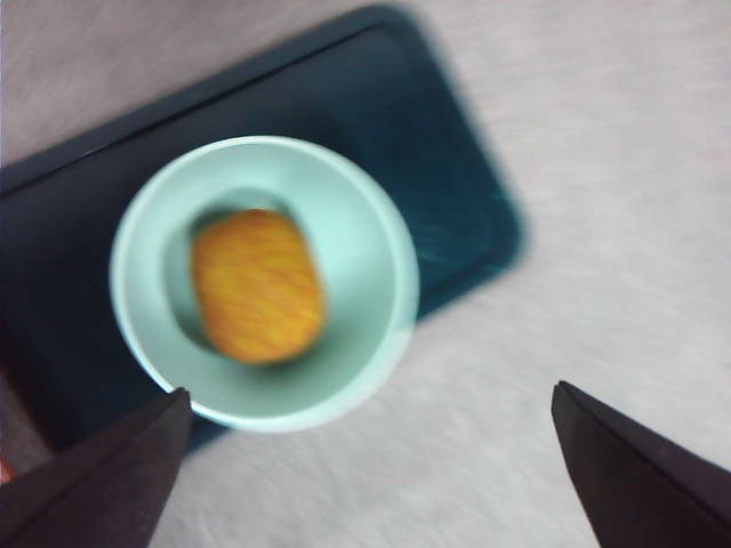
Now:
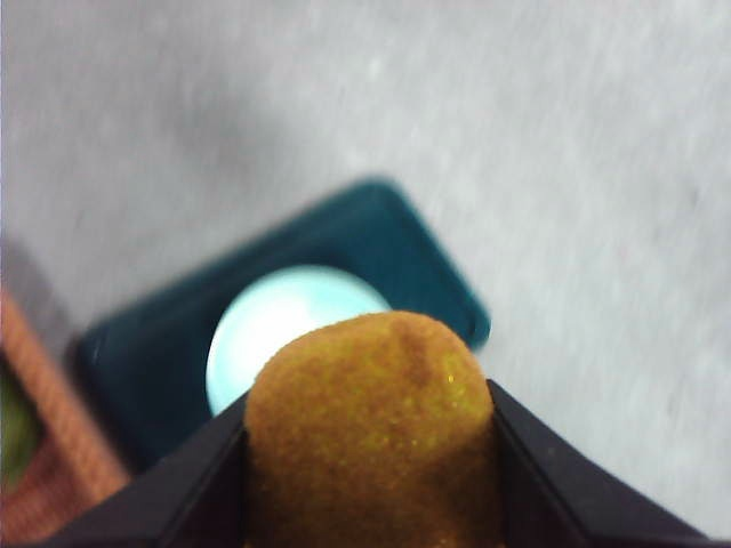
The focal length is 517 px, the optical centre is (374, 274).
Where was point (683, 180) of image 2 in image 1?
out of view
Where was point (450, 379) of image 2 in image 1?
moved
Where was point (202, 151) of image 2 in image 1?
out of view
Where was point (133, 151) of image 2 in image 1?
out of view
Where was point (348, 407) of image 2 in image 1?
moved
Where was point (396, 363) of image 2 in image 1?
moved
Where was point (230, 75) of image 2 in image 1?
out of view
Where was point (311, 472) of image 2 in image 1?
moved
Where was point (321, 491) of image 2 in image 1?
moved
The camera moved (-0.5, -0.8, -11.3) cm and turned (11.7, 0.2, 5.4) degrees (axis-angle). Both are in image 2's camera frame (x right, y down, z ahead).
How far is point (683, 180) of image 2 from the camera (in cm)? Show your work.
In image 1: out of view, so can't triangulate
Estimated depth ≈ 46.9 cm
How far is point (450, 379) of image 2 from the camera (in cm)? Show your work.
In image 1: it moved, so can't triangulate
Estimated depth ≈ 9.3 cm
